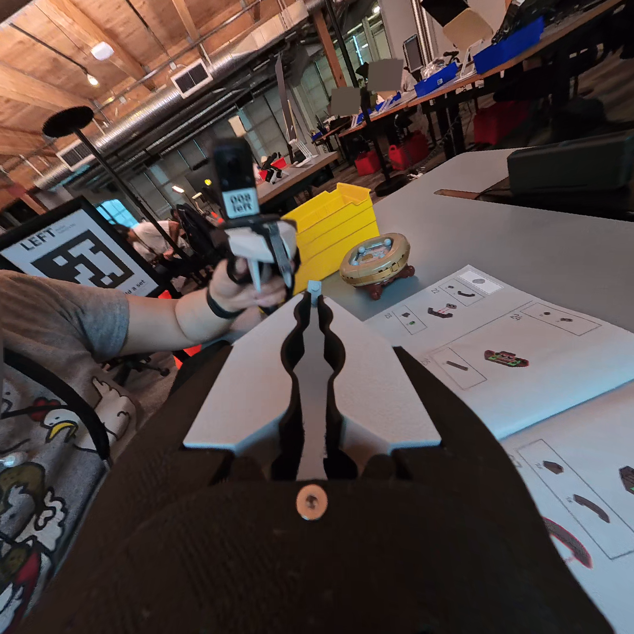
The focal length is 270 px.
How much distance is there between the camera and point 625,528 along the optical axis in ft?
0.423

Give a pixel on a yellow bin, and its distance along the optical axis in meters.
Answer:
(332, 233), 0.461 meters

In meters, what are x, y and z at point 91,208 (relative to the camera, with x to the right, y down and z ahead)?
(-0.599, -0.288, 0.706)

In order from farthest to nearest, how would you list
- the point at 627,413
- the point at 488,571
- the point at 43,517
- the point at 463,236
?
the point at 463,236, the point at 43,517, the point at 627,413, the point at 488,571

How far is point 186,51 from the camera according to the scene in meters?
4.724

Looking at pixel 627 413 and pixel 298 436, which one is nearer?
pixel 627 413

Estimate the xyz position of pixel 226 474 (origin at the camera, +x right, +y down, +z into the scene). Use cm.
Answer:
(-2.0, 3.5, 5.9)

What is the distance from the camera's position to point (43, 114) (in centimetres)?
476.8

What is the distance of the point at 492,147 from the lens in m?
2.600

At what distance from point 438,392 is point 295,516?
51 millimetres

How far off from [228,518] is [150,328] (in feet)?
1.635

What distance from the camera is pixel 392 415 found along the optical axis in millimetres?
71

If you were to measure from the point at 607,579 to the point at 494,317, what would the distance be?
0.185 metres

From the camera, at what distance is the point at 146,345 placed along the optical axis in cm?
46.8

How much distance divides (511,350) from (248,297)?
0.931 feet

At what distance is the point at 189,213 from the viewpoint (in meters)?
2.458

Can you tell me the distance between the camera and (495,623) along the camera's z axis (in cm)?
3.8

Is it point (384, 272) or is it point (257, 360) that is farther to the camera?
point (384, 272)
